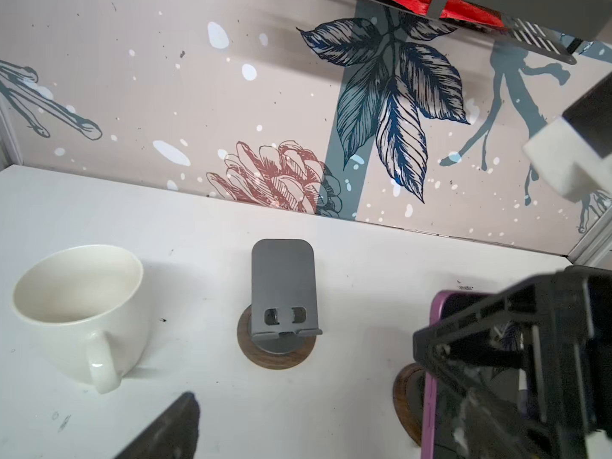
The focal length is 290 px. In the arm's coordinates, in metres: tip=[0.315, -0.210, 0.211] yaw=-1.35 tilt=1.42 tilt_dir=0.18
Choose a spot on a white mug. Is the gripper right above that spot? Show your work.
White mug: pixel (80, 301)
Where the gripper would land: below the image
Offset right in the image ≈ -0.189 m
Offset up in the image ≈ 0.137 m
Image right, in the arm's axes = (cos(yaw), sin(yaw)) = (cos(-1.35), sin(-1.35)) = (0.219, -0.976)
Image up, in the arm's axes = (-sin(yaw), cos(yaw)) = (0.976, 0.219)
Move = offset right × image right + offset up × image up = -0.189 × (0.219, -0.976) + 0.137 × (0.976, 0.219) = (0.092, 0.214) m
New position = tip + move = (0.315, -0.210) + (0.092, 0.214) = (0.407, 0.004) m
Distance to move = √(0.092² + 0.214²) = 0.233 m
Lined up (within 0.02 m)? 0.233 ≥ 0.02, so no
